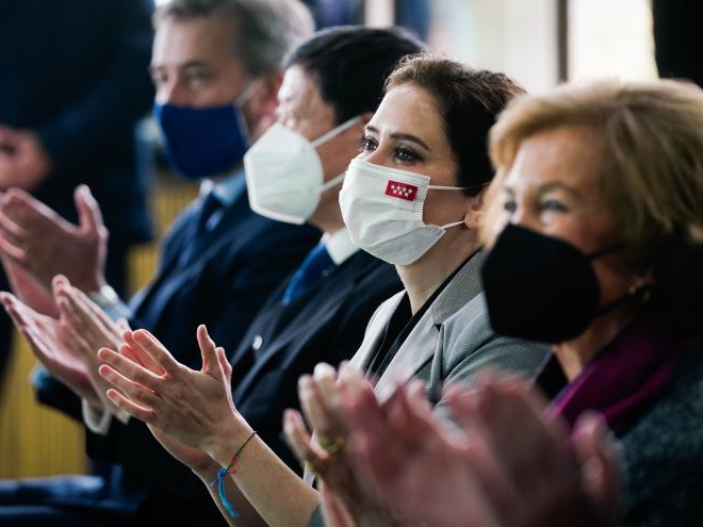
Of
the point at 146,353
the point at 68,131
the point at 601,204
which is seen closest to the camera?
the point at 601,204

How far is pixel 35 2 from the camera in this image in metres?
8.17

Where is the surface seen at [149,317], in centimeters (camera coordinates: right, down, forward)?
(-45, 12, 578)

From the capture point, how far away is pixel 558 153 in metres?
2.89

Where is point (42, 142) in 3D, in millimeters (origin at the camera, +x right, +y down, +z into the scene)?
(-953, -374, 8036)

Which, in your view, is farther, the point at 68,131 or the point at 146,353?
the point at 68,131

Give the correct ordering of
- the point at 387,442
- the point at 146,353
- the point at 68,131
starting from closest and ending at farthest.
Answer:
1. the point at 387,442
2. the point at 146,353
3. the point at 68,131

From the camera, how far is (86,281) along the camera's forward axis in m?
5.75

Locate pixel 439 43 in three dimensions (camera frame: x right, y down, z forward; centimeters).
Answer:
(31, -77, 914)

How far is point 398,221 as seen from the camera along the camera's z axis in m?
3.91

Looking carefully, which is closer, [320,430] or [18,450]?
[320,430]

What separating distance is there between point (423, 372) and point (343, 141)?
1256 mm

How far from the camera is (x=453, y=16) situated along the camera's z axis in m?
9.17

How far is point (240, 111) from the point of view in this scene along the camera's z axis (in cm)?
620

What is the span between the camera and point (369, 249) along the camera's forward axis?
402cm

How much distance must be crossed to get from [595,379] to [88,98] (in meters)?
5.50

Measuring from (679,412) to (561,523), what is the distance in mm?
546

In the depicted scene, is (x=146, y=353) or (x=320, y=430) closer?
(x=320, y=430)

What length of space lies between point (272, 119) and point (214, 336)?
0.89 meters

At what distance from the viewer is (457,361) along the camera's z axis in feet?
11.4

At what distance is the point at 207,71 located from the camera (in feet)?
20.4

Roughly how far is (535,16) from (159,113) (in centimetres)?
299

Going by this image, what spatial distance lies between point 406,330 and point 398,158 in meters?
0.27
